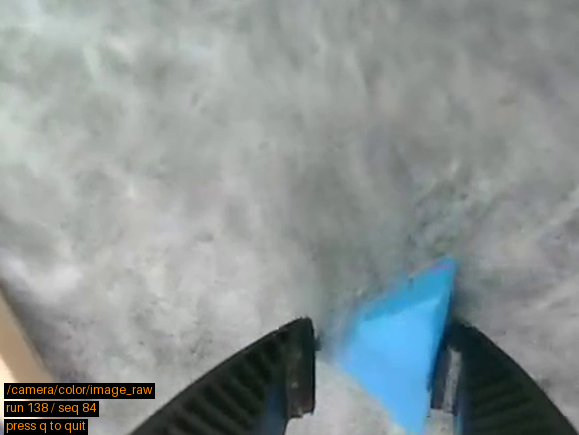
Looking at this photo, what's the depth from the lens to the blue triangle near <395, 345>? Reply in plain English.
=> I'd estimate 11.5 cm.
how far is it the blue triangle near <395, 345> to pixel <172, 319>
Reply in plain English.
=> ~4.7 cm
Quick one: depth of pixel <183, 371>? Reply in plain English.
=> It's 14.0 cm away.
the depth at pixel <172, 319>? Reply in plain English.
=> 13.0 cm, roughly.
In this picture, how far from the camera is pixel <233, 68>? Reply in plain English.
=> About 9.5 cm from the camera.
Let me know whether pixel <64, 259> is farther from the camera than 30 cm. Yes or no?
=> no
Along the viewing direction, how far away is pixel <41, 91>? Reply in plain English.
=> 10.3 cm or so.
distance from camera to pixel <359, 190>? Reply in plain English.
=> Depth: 10.5 cm.
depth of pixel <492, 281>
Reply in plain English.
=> Estimated at 11.2 cm.
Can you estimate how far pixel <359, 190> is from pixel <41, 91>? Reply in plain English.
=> 5.3 cm
